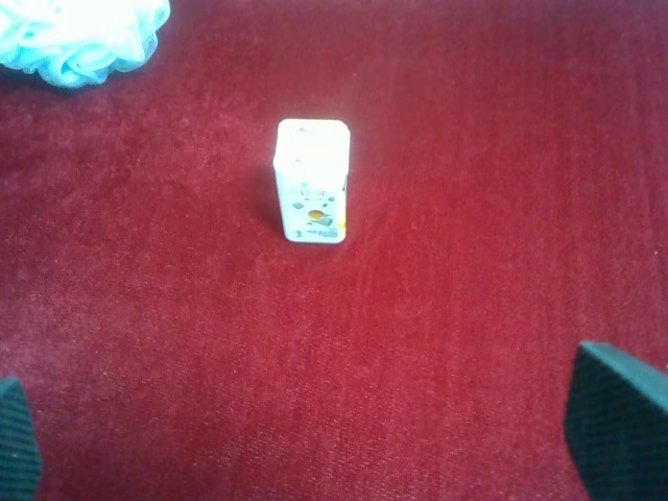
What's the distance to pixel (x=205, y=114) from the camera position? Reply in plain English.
As far as I can tell, pixel (x=205, y=114) is 50.4 centimeters from the camera.
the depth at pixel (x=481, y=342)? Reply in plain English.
Seen from the camera, pixel (x=481, y=342) lies at a depth of 39.4 centimeters.
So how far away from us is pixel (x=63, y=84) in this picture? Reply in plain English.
The photo places pixel (x=63, y=84) at a depth of 51.2 centimeters.
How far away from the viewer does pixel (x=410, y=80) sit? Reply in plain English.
Pixel (x=410, y=80) has a depth from the camera of 52.0 centimeters.
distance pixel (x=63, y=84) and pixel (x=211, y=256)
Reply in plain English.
Pixel (x=211, y=256) lies at a distance from pixel (x=63, y=84) of about 20.7 centimeters.
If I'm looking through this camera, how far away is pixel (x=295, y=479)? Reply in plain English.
Pixel (x=295, y=479) lies at roughly 35.3 centimeters from the camera.
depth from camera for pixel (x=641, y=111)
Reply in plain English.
The estimated depth of pixel (x=641, y=111) from the camera is 49.9 centimeters.
